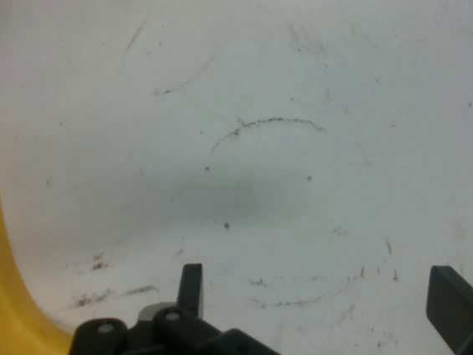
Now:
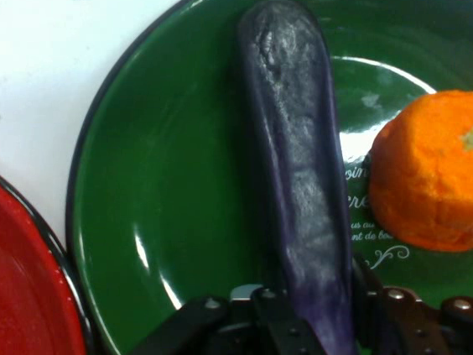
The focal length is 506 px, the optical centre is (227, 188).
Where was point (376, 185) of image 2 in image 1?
out of view
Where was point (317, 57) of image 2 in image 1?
out of view
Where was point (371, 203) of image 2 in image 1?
out of view
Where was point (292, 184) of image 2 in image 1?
out of view
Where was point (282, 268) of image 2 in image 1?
out of view
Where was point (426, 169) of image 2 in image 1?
out of view
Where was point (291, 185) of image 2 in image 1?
out of view
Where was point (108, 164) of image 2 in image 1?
out of view
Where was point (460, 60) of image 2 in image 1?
out of view
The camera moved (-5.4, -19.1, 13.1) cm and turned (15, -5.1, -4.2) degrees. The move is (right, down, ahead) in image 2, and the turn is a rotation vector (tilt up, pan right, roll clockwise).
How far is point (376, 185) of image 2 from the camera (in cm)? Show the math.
In image 1: out of view, so can't triangulate
Estimated depth ≈ 21.0 cm
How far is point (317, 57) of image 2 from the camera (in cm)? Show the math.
In image 1: out of view, so can't triangulate
Estimated depth ≈ 18.6 cm
